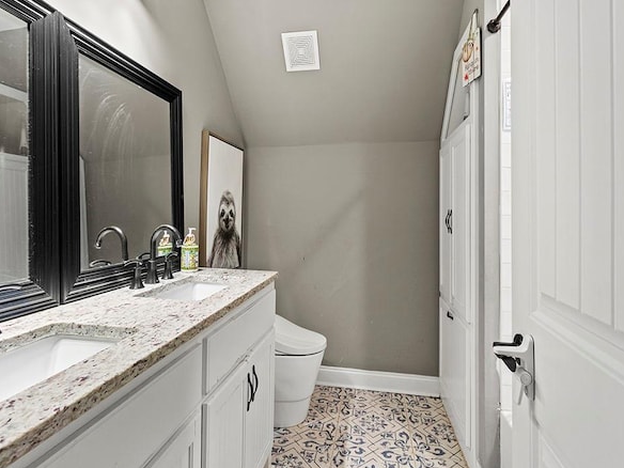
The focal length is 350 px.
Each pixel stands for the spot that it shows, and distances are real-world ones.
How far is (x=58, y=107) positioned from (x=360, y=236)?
196 centimetres

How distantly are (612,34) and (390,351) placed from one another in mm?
2477

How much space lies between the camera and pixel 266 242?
2809 millimetres

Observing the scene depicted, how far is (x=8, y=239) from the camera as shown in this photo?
1.01 m

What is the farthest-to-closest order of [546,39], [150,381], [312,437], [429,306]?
[429,306] > [312,437] > [150,381] > [546,39]

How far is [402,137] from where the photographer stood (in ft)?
8.37

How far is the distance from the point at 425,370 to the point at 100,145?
2.43 metres

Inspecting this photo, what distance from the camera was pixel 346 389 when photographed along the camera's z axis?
103 inches

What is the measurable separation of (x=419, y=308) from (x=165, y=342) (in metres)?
2.12

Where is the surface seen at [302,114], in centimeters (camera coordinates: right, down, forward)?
(-6, -85, 252)

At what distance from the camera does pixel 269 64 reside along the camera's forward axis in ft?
7.48

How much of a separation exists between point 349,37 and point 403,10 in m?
0.33

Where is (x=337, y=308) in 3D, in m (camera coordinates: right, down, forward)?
(0.20, 0.58, 2.70)

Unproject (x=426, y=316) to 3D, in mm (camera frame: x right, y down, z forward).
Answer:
(852, 613, 2553)

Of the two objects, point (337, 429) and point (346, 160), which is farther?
point (346, 160)

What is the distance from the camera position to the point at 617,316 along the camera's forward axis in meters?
0.42

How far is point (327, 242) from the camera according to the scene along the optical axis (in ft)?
8.88

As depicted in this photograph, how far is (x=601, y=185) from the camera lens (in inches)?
17.7

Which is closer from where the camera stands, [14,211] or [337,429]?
[14,211]

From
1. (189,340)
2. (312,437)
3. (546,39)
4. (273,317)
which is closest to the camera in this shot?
(546,39)

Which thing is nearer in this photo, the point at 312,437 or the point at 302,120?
the point at 312,437

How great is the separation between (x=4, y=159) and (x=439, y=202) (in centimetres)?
230

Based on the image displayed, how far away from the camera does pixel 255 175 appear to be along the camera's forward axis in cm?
281
